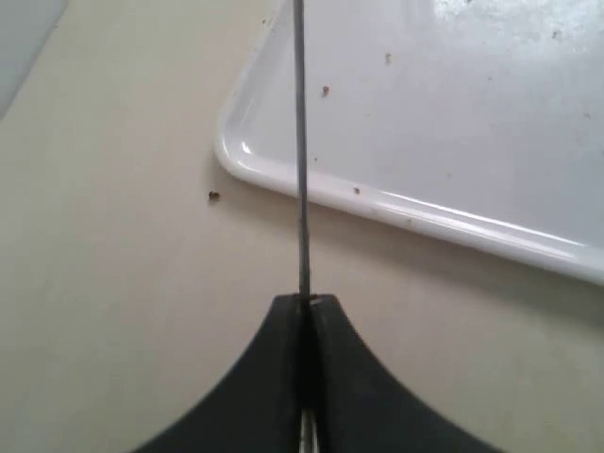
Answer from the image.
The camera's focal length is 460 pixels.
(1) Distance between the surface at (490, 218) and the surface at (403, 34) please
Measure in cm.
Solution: 11.8cm.
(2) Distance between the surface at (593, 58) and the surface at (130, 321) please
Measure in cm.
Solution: 26.5cm.
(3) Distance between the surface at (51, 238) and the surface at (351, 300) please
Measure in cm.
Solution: 17.3cm.
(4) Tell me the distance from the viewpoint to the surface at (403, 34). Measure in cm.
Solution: 26.4cm.
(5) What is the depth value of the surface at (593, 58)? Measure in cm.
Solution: 23.3cm.
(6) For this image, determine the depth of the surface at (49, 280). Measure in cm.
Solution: 25.4cm.
